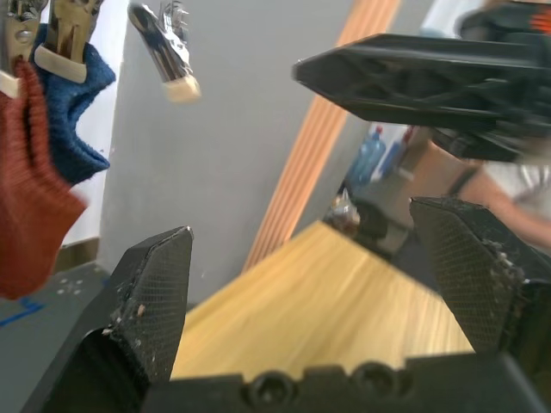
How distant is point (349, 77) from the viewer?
119 mm

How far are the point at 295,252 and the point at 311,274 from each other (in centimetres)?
4.5

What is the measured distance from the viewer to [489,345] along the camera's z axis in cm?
7.0

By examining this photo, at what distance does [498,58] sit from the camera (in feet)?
0.34

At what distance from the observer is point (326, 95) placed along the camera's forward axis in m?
0.13

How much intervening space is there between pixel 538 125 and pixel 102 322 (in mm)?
134

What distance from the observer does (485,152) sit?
12.4 centimetres

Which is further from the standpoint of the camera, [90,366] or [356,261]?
[356,261]

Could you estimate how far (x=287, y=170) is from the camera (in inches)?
17.95

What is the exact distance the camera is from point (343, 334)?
0.39 m

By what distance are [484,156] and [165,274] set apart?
0.12 metres

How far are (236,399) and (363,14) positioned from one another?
0.41 metres

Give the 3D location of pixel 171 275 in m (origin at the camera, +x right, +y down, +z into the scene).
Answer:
(-0.028, 0.018, 0.089)

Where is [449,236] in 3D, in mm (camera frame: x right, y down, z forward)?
(44, 8, 85)

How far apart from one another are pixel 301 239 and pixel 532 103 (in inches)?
17.04

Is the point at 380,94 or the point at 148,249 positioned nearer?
the point at 148,249

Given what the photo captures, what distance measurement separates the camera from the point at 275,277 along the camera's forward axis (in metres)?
0.42

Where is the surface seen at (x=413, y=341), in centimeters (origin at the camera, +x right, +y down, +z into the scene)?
(17.7, 17.6, 43.7)

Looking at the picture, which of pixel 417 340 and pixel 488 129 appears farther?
pixel 417 340

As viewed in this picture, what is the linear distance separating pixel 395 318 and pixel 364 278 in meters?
0.07

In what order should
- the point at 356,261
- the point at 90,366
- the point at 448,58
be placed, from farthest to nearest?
the point at 356,261 > the point at 448,58 > the point at 90,366

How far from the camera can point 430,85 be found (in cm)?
11.1

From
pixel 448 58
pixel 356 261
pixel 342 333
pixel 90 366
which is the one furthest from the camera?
pixel 356 261
